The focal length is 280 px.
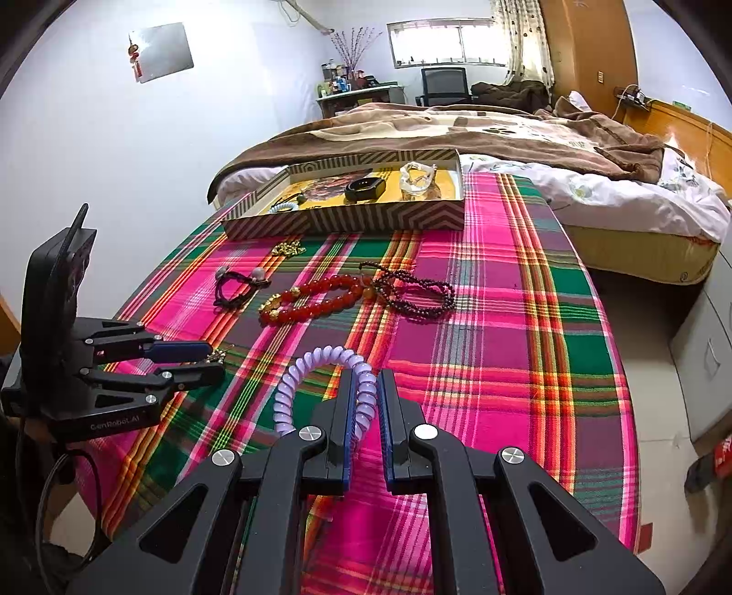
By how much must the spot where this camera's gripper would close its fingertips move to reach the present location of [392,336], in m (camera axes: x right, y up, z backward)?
(0.019, 0.016, -0.067)

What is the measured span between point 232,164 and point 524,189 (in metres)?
0.936

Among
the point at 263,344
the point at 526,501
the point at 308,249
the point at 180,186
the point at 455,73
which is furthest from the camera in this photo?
the point at 455,73

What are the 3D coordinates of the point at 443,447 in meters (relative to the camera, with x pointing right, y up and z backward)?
(0.022, -0.040, -0.070)

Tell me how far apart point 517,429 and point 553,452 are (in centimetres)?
2.7

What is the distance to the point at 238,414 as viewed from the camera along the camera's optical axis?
16.9cm

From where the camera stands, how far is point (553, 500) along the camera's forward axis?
1.78 inches

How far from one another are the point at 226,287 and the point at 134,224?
1.288 meters

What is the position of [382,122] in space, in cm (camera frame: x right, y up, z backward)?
(7.4, 74.9, -96.9)

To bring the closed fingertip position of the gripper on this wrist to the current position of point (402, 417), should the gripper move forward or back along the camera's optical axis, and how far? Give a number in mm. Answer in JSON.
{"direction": "back", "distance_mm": 41}

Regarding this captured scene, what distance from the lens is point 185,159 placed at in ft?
3.940

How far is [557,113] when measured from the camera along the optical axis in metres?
1.226

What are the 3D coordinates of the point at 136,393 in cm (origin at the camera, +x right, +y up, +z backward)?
(-13.5, -5.1, -12.1)

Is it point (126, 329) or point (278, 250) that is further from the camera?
point (278, 250)

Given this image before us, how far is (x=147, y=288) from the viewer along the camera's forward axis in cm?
33.7

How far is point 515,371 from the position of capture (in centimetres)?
15.6

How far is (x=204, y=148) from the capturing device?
1293 mm

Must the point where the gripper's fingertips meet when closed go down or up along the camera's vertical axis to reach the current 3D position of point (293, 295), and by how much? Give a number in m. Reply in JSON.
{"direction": "up", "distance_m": 0.047}

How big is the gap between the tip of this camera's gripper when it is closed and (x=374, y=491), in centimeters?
5.8

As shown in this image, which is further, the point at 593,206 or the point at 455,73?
the point at 455,73

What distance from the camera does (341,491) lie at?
66 millimetres

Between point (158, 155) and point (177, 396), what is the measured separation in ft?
5.025

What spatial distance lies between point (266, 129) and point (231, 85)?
0.479 m

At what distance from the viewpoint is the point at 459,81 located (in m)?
1.871

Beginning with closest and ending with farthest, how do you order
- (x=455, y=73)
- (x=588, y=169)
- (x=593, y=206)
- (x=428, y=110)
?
(x=593, y=206)
(x=588, y=169)
(x=428, y=110)
(x=455, y=73)

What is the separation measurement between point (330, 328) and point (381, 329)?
0.040 metres

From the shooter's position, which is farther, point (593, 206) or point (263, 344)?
point (593, 206)
